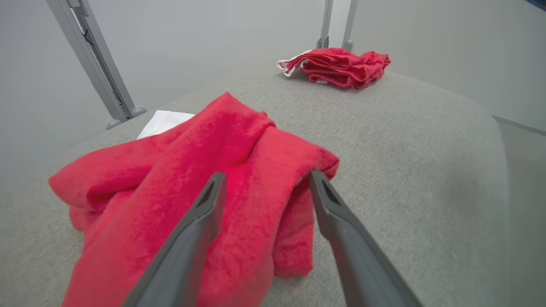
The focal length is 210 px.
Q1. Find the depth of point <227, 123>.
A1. 121 millimetres

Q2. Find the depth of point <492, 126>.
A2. 309 millimetres

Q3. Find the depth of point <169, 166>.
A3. 101 millimetres

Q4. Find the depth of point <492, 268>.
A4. 165 millimetres

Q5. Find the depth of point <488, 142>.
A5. 283 millimetres

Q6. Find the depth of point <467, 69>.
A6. 799 millimetres

